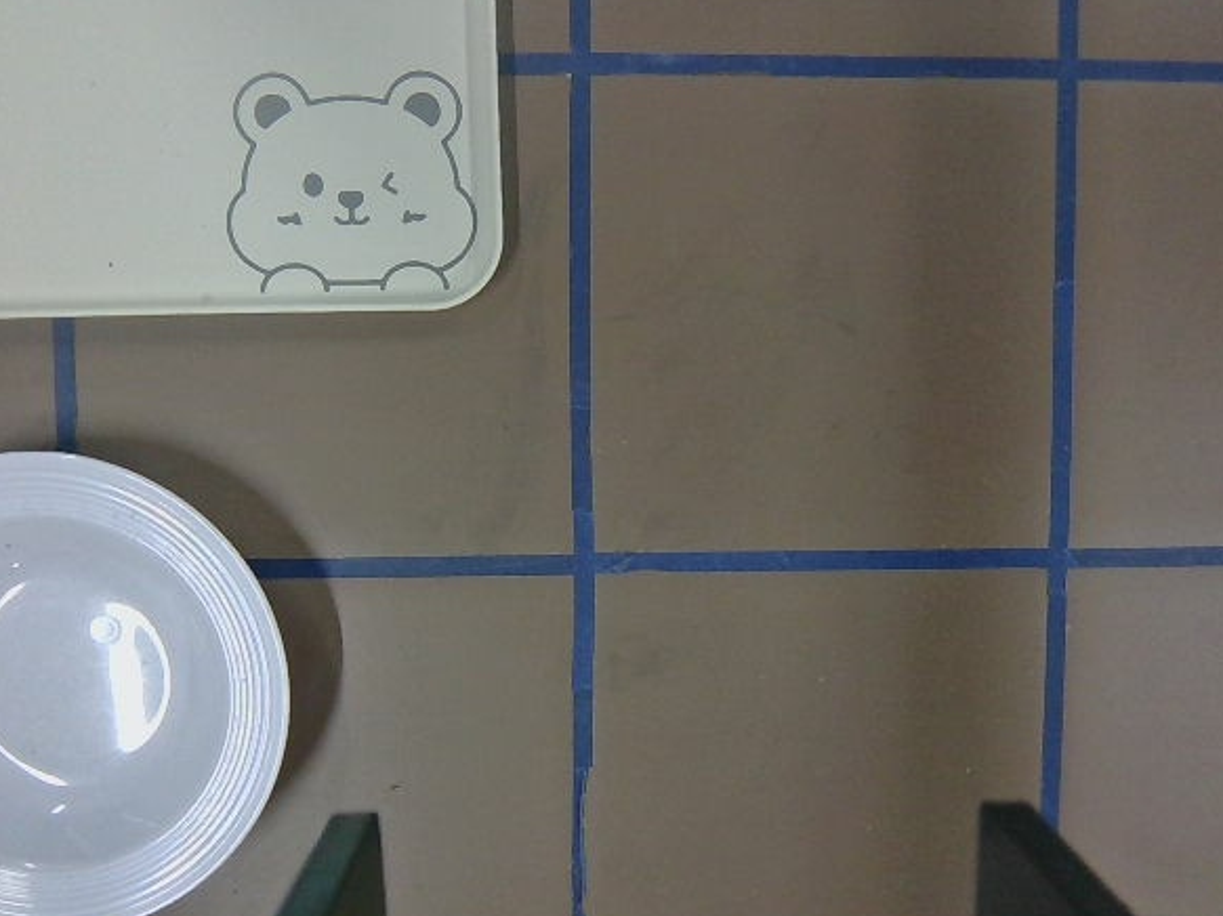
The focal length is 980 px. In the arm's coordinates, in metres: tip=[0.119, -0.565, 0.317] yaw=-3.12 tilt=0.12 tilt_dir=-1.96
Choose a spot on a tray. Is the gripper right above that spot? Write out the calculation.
Tray: pixel (156, 141)
Where the gripper would land: (598, 592)
Offset right in the picture ≈ -0.201 m
Offset up in the picture ≈ 0.218 m
Picture right, in the arm's axes = (cos(yaw), sin(yaw)) = (cos(-3.12), sin(-3.12)) = (-1.000, -0.022)
Picture up, in the arm's axes = (-sin(yaw), cos(yaw)) = (0.022, -1.000)
Move = offset right × picture right + offset up × picture up = -0.201 × (-1.000, -0.022) + 0.218 × (0.022, -1.000) = (0.206, -0.214) m
Goal = tip + move = (0.119, -0.565) + (0.206, -0.214) = (0.325, -0.779) m
Length of the move = √(0.206² + (-0.214)²) = 0.297 m
Lined up (within 0.02 m)? 0.297 ≥ 0.02, so no
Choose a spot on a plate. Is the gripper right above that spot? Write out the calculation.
Plate: pixel (108, 675)
Where the gripper would land: (598, 592)
Offset right in the picture ≈ -0.236 m
Offset up in the picture ≈ -0.032 m
Picture right, in the arm's axes = (cos(yaw), sin(yaw)) = (cos(-3.12), sin(-3.12)) = (-1.000, -0.022)
Picture up, in the arm's axes = (-sin(yaw), cos(yaw)) = (0.022, -1.000)
Move = offset right × picture right + offset up × picture up = -0.236 × (-1.000, -0.022) + (-0.032) × (0.022, -1.000) = (0.235, 0.037) m
Goal = tip + move = (0.119, -0.565) + (0.235, 0.037) = (0.354, -0.528) m
Length of the move = √(0.235² + 0.037²) = 0.238 m
Lined up (within 0.02 m)? 0.238 ≥ 0.02, so no
